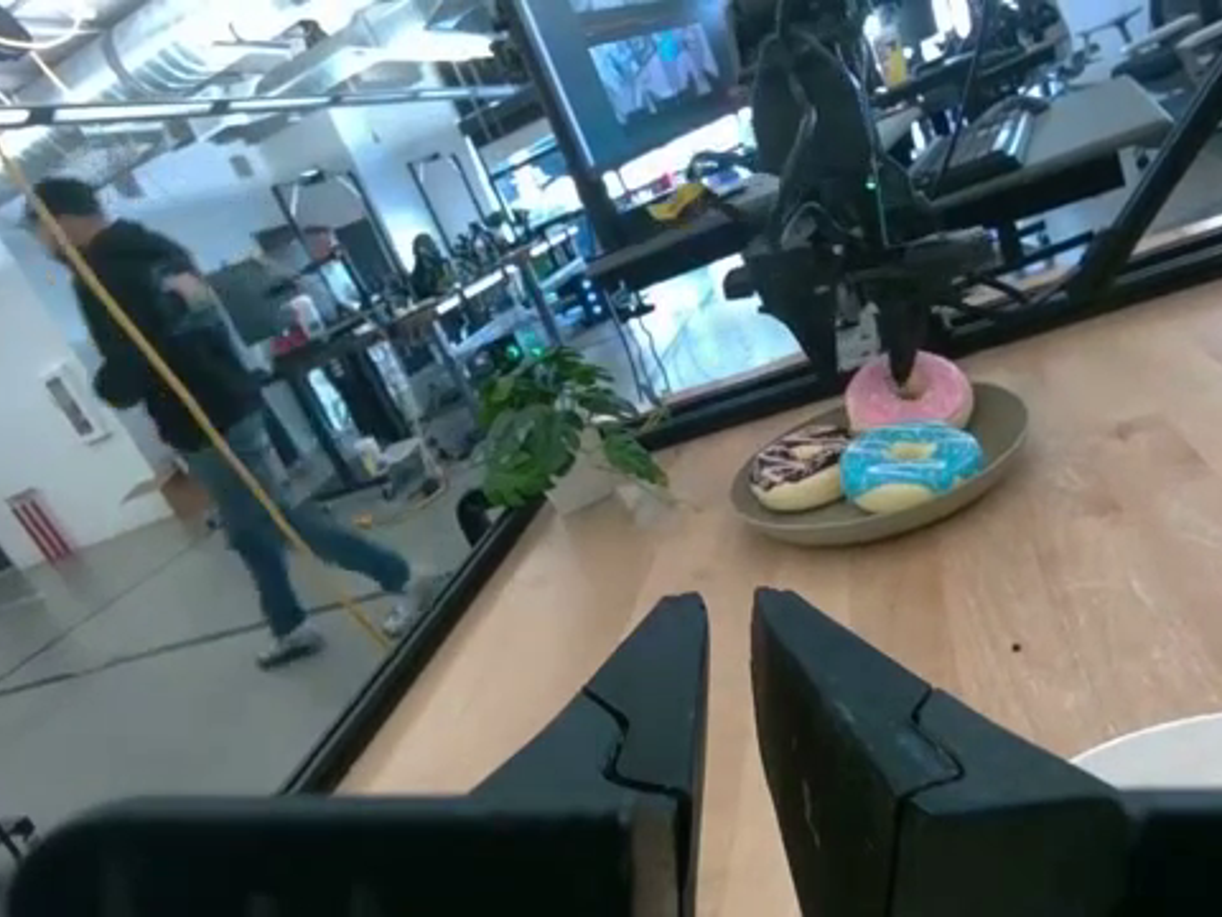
Input: Would the centre of the photo get closer to the pink-iced donut at (945, 398) if the pink-iced donut at (945, 398) were nudged slightly rightward?
A: yes
B: no
Output: B: no
Input: With sorted(objs, key=lambda o: -o.x), would the whitish donut at (798, 462) appear before or after a detection at the image's centre column?
A: before
B: after
Output: A: before
